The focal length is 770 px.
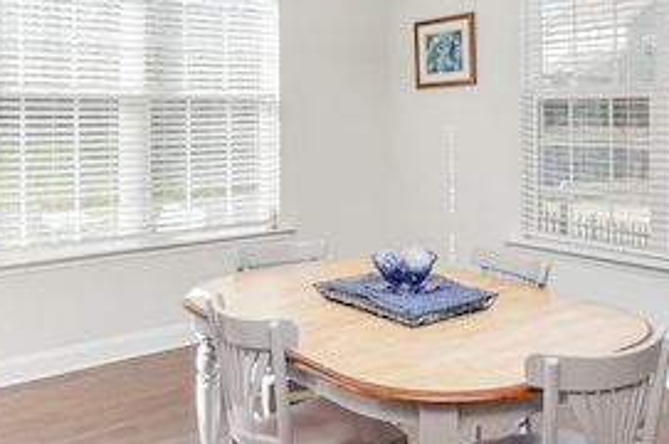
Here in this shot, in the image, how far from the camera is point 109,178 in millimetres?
4305

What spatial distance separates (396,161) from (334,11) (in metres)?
1.11

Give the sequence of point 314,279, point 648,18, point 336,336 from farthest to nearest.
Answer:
1. point 648,18
2. point 314,279
3. point 336,336

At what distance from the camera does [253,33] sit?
15.4ft

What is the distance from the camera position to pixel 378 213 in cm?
536

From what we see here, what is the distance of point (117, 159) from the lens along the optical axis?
14.2 ft

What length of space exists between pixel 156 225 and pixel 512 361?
9.51 feet

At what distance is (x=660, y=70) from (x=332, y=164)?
224 cm

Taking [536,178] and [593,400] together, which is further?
[536,178]

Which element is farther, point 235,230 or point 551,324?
point 235,230

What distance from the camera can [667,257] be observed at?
3691 millimetres

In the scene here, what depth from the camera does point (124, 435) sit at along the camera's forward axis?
3463 millimetres

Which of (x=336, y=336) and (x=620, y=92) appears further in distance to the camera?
(x=620, y=92)

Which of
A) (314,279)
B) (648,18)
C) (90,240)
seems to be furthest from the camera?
(90,240)

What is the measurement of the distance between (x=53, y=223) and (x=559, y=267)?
2.70 metres

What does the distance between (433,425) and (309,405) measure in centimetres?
79

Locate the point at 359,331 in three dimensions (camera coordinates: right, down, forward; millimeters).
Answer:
(81, 310, 2320)

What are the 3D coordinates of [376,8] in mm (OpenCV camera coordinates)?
(297, -1482, 5152)

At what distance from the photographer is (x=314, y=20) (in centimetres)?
491

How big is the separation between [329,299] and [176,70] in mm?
2273

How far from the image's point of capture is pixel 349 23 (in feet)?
16.6

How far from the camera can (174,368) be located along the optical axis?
4241mm

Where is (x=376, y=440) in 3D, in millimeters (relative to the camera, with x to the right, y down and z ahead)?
(131, 611, 2315)
